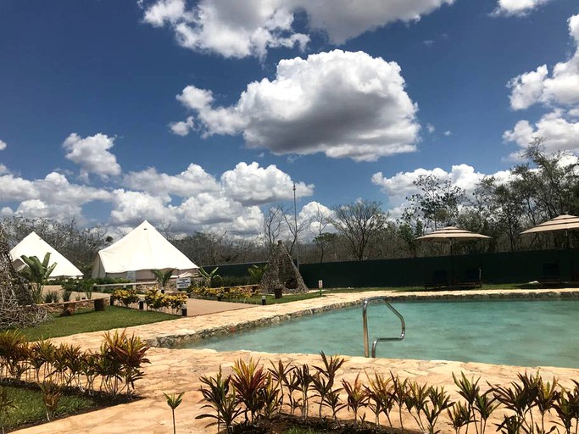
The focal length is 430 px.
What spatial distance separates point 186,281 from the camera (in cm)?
2145

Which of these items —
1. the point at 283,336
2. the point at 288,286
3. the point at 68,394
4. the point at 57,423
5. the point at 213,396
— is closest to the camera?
the point at 213,396

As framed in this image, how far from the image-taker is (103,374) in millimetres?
4594

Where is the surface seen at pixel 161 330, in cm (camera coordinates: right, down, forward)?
(-307, 271, 1019)

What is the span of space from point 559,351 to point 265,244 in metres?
33.7

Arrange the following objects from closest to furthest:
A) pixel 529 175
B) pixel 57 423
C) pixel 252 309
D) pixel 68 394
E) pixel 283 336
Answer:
pixel 57 423 → pixel 68 394 → pixel 283 336 → pixel 252 309 → pixel 529 175

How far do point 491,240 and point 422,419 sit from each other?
24086 millimetres

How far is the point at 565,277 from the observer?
17.9 metres

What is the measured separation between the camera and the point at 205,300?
17.4m

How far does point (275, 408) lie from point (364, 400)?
763 mm

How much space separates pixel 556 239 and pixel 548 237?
1.70 meters

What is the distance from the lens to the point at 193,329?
10.2 meters

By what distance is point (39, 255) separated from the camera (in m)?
27.1

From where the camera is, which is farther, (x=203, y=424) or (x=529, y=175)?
(x=529, y=175)

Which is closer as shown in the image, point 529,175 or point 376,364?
point 376,364

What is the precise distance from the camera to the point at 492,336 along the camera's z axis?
9883 mm

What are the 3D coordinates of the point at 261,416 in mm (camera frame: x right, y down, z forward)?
(-235, 1680, 3580)

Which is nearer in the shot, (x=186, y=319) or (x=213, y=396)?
(x=213, y=396)

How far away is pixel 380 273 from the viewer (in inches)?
874

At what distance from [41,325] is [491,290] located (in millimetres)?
14904

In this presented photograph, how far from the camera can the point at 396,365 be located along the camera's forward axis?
5.53 meters

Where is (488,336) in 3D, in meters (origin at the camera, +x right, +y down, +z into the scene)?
(4.64, 2.80, 9.91)

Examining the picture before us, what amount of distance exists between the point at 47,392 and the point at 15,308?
8.69 m
